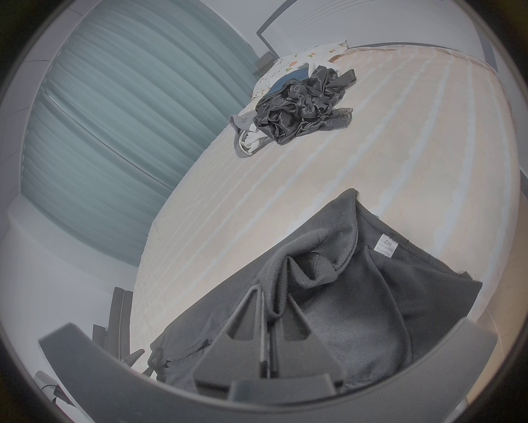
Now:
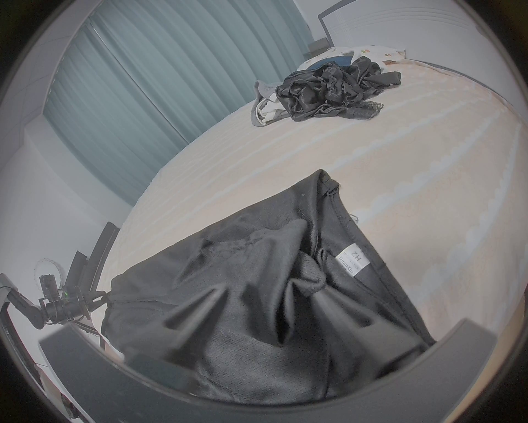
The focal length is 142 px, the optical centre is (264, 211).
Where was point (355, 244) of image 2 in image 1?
[384, 235]
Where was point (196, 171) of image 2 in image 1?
[200, 216]
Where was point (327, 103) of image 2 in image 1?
[304, 121]
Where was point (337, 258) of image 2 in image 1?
[375, 249]
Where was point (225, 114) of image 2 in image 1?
[200, 151]
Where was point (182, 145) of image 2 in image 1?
[167, 192]
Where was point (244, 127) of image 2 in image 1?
[230, 160]
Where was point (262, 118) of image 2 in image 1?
[248, 149]
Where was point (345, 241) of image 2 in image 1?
[376, 234]
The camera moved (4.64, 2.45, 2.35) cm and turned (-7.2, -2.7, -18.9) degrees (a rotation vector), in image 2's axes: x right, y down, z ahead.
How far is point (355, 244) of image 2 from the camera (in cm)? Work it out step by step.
Match in image 1: (384, 235)
Lens distortion: too large to triangulate
Estimated depth: about 10.0 cm
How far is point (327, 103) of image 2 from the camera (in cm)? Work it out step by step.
Match in image 1: (304, 121)
Lens distortion: too large to triangulate
Estimated depth: about 24.7 cm
